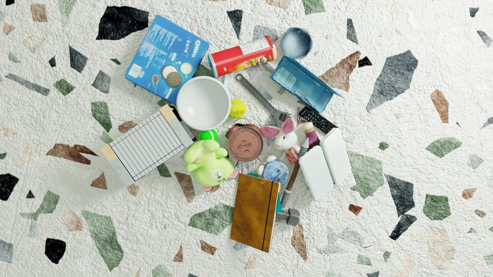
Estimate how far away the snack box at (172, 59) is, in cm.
117.7
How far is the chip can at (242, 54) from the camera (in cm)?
116.4
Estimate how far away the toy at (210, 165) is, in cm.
116.3
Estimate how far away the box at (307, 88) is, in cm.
114.6
